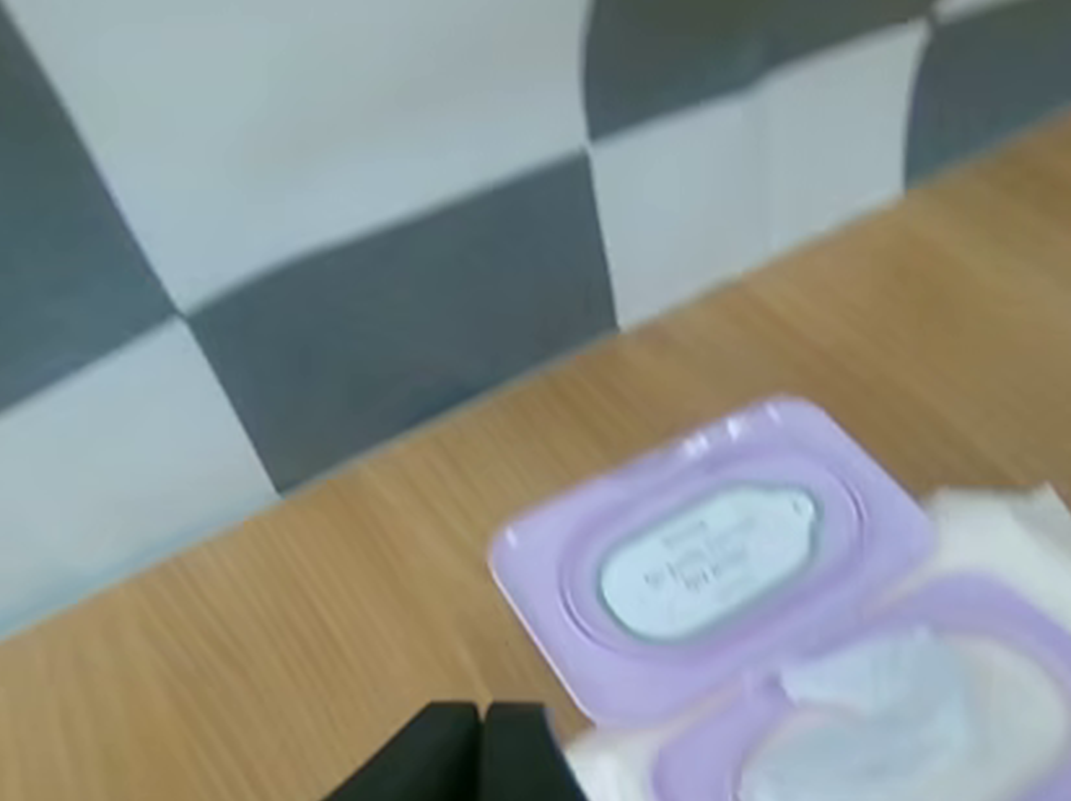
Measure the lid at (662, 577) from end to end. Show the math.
Physical size ≈ 10.4 cm
Edge pixels: (542, 650), (864, 457)
Size in the image = √((864 - 542)² + (650 - 457)²) = 375 px
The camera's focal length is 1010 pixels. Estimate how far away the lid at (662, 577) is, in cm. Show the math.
Distance = focal length × physical size / size in the image = 1010 × 10.4 / 375 = 28.0 cm
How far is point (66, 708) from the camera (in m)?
0.35
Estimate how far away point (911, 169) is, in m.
0.46
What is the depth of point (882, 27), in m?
0.38
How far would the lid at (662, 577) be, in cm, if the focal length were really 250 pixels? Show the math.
Distance = focal length × physical size / size in the image = 250 × 10.4 / 375 = 6.9 cm
